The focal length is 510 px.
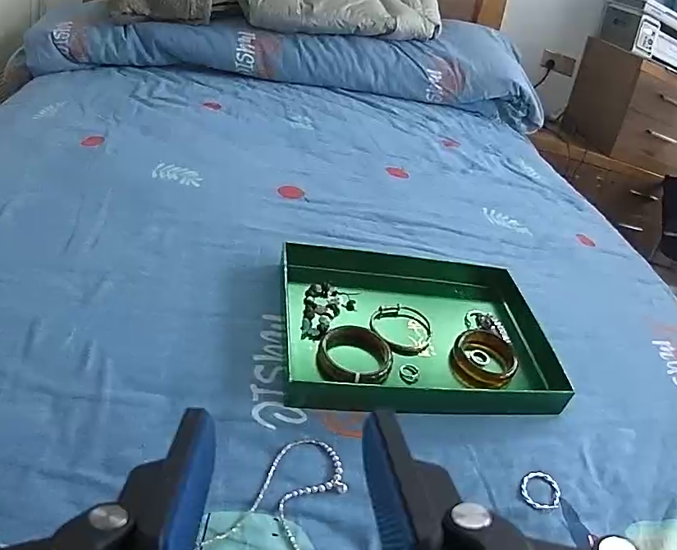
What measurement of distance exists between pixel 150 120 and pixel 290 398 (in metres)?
0.73

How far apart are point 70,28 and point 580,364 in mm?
1407

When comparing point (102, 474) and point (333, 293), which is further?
point (333, 293)

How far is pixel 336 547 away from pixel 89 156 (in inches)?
28.17

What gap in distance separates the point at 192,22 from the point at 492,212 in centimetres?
93.8

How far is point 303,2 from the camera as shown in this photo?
1.22 m

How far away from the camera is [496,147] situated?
4.100ft

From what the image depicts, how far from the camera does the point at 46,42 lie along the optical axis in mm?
1099

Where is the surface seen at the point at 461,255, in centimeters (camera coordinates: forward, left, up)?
(72.6, -18.1, 2.9)

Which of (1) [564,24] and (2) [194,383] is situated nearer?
(2) [194,383]

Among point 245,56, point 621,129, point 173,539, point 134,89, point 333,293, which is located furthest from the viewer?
point 621,129

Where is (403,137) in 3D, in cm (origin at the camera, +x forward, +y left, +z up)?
(110.1, -14.9, 30.8)

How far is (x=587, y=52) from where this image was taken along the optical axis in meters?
1.85

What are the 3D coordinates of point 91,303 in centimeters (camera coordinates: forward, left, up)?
(48.3, 25.8, -2.9)

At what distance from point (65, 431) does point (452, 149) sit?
0.99 meters

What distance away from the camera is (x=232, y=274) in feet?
1.87

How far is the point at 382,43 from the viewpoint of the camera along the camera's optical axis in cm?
133.9

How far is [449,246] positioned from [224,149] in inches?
16.78

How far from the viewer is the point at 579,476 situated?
1.395 feet

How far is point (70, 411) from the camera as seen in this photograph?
0.37 metres

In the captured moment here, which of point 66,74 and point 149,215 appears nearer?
point 149,215

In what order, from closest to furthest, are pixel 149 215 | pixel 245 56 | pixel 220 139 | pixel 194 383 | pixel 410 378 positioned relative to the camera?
pixel 194 383 → pixel 410 378 → pixel 149 215 → pixel 220 139 → pixel 245 56

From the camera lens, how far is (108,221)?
0.61 meters
